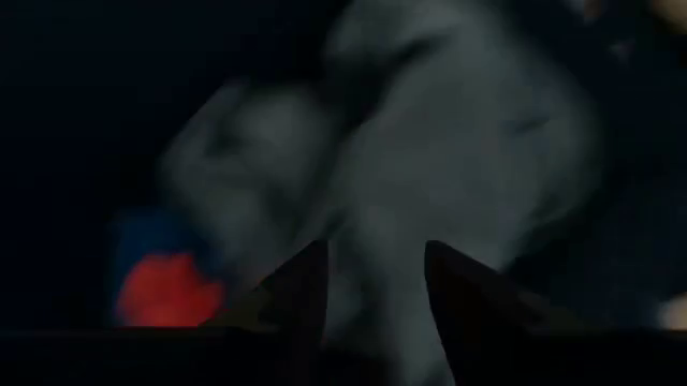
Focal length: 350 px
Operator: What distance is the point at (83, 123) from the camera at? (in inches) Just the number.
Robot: 7.8
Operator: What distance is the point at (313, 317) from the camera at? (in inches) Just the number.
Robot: 3.2
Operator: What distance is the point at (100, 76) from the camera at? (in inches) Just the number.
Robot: 7.3
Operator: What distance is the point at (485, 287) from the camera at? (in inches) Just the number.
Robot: 2.9
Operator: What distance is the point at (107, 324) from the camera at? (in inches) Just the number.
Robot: 9.0
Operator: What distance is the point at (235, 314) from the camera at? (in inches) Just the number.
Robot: 2.4
